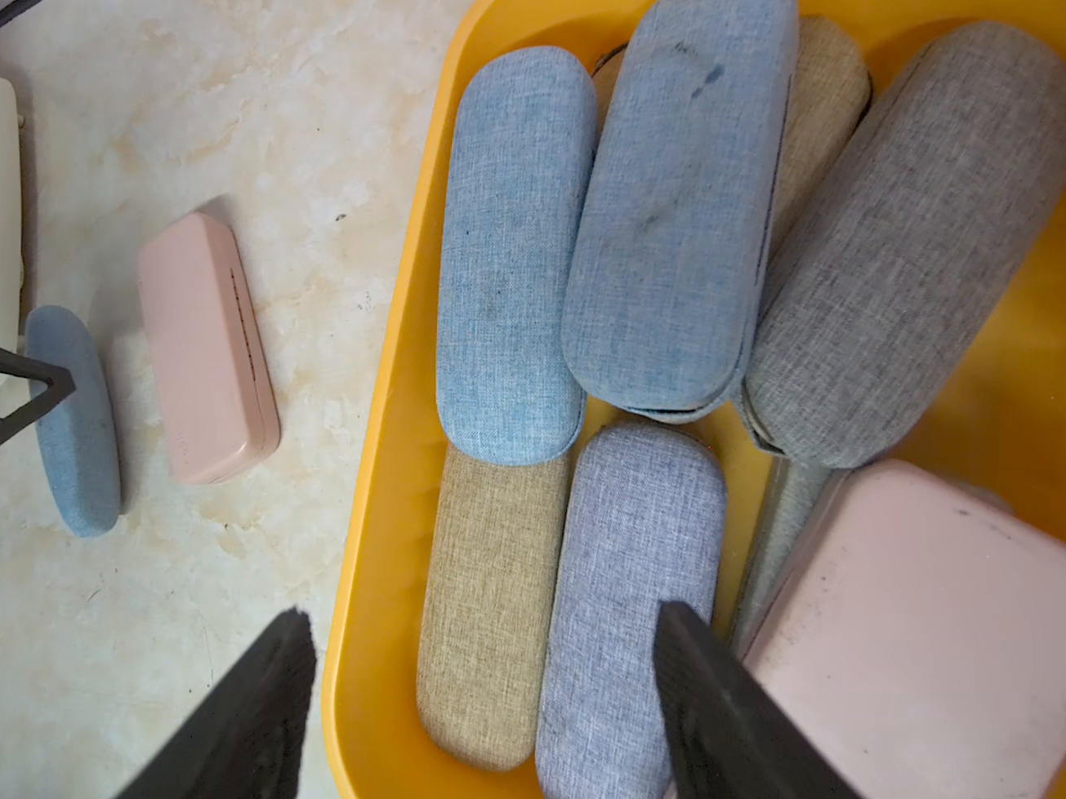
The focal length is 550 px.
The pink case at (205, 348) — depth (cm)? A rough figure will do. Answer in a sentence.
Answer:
From where the picture was taken, the pink case at (205, 348) is about 35 cm away.
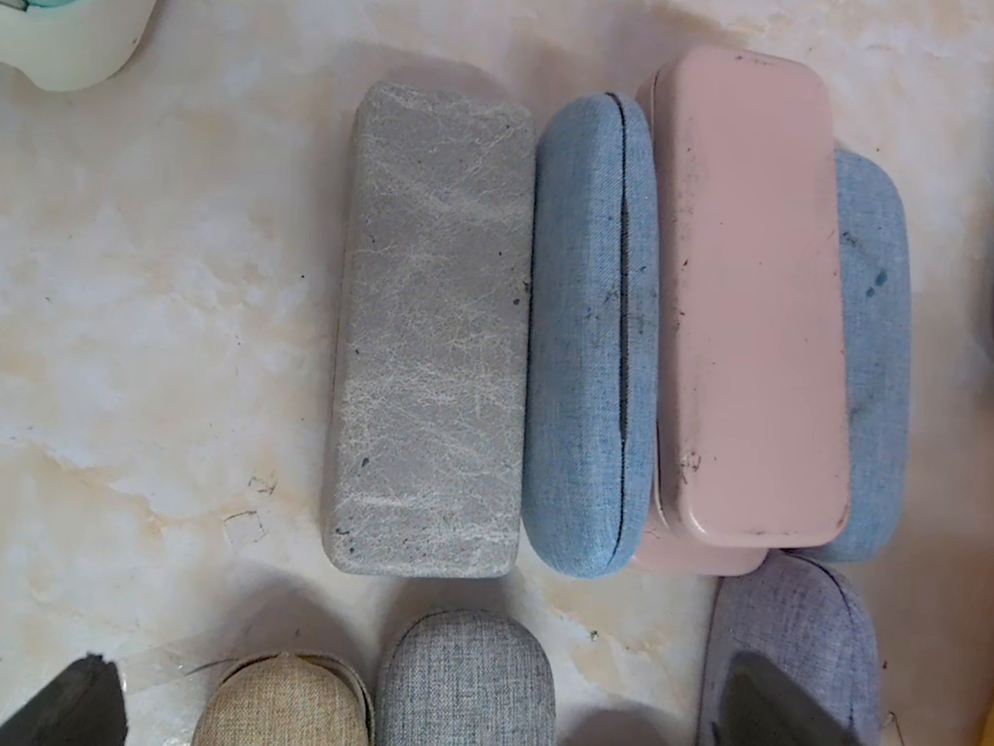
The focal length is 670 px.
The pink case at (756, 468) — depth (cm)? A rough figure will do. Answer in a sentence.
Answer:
From where the picture was taken, the pink case at (756, 468) is about 21 cm away.
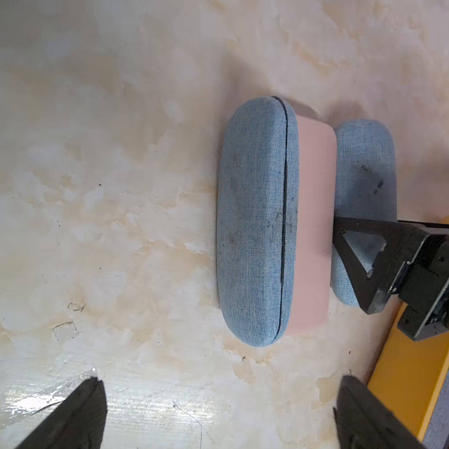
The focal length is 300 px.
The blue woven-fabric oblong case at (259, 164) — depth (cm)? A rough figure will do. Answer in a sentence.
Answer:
From where the picture was taken, the blue woven-fabric oblong case at (259, 164) is about 19 cm away.
